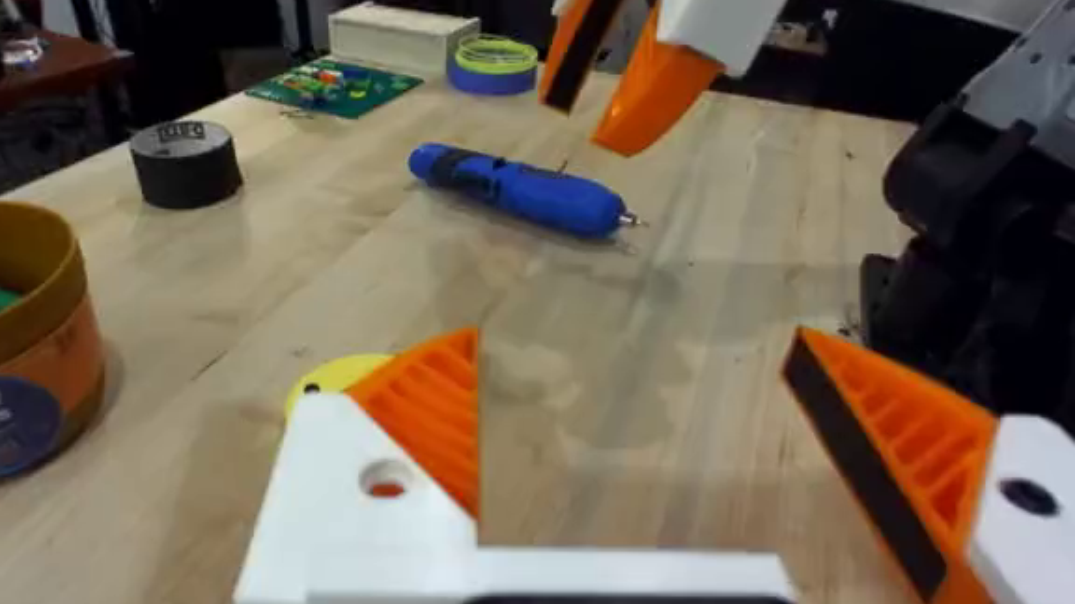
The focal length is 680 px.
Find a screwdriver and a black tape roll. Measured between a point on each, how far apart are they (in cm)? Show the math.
Screwdriver: pixel (562, 202), depth ≈ 55.4 cm
Black tape roll: pixel (185, 157), depth ≈ 57.0 cm
Gap in the image plane ≈ 31.6 cm
Depth gap = 57.0 − 55.4 = 1.6 cm
Distance = √(gap in the image plane² + depth gap²) = √(31.6² + 1.6²) = 31.6 cm
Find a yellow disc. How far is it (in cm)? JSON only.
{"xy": [335, 373], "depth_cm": 40.1}
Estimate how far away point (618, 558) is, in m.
0.104
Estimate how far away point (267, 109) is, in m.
0.790
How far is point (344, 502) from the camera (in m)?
0.128
